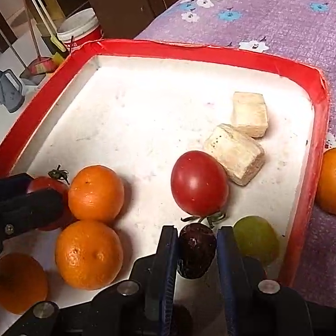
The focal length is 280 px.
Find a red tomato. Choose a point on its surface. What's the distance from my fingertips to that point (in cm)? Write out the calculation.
Where the fingertips would meet: at (197, 239), depth ≈ 12.9 cm
Red tomato: at (198, 182), depth ≈ 13.2 cm
Ahead = object depth - fingertip depth = 13.2 - 12.9 = 0.3 cm
Right of the fingertips ≈ 0.1 cm
Down from the fingertips ≈ -2.7 cm
Straight-line distance = sqrt(ahead^2 + right^2 + down^2) = sqrt(0.3^2 + 0.1^2 + (-2.7)^2) = 2.7 cm
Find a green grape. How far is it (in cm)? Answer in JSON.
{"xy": [255, 239], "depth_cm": 12.2}
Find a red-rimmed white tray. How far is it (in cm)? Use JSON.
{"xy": [319, 105], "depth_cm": 16.0}
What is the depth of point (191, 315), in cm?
12.4
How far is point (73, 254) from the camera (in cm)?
11.8
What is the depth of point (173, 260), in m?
0.101
